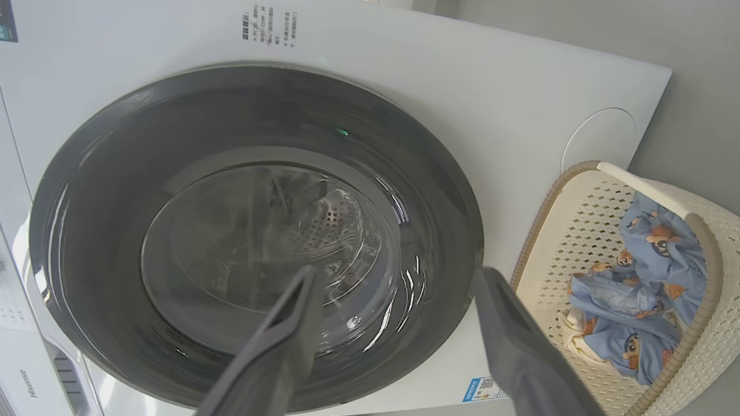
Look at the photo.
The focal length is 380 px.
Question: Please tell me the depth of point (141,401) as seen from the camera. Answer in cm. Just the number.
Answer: 53.1

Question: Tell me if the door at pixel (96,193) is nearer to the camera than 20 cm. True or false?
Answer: False.

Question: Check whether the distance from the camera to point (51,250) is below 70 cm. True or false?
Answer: True.

